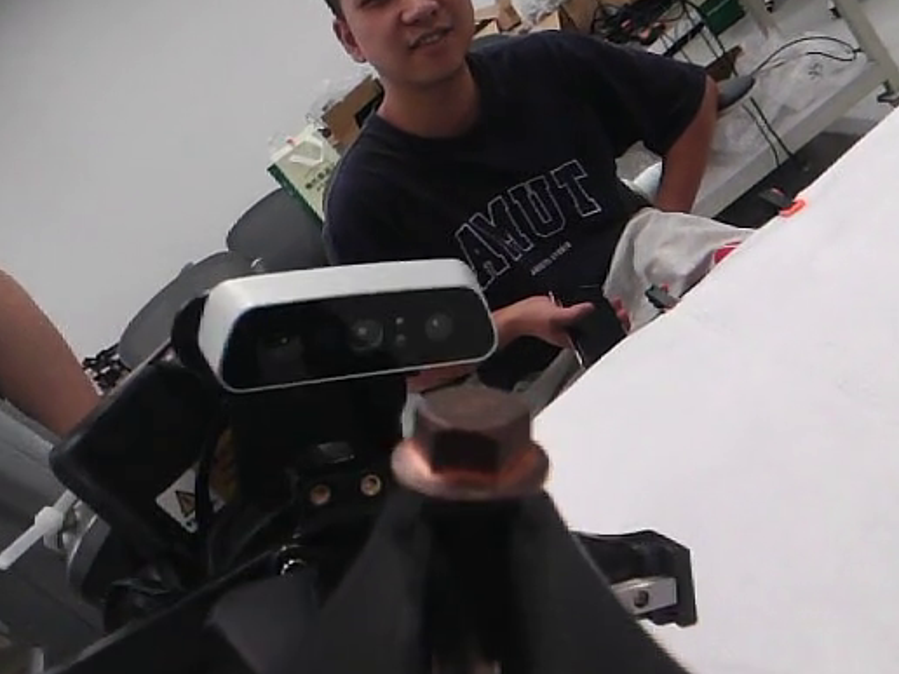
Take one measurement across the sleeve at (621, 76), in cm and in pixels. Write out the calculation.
Actual size ≈ 11.8 cm
Opposite edges: (608, 129), (629, 47)
Apparent size = √((629 − 608)² + (129 − 47)²) = 85 px
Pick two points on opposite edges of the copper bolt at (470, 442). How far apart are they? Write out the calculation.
Actual size ≈ 1.5 cm
Opposite edges: (470, 385), (470, 500)
Apparent size = 500 − 385 = 115 px
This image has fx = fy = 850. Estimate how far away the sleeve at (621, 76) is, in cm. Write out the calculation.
Distance = focal length × actual size / apparent size = 850 × 11.8 / 85 = 118.0 cm
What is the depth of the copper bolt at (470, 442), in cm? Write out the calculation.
Distance = focal length × actual size / apparent size = 850 × 1.5 / 115 = 11.1 cm
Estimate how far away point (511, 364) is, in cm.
121.4
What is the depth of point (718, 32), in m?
2.908
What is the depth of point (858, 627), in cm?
35.6
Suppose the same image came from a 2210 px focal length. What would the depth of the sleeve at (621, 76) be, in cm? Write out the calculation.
Distance = focal length × actual size / apparent size = 2210 × 11.8 / 85 = 306.8 cm
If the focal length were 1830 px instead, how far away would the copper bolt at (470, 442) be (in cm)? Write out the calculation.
Distance = focal length × actual size / apparent size = 1830 × 1.5 / 115 = 23.9 cm
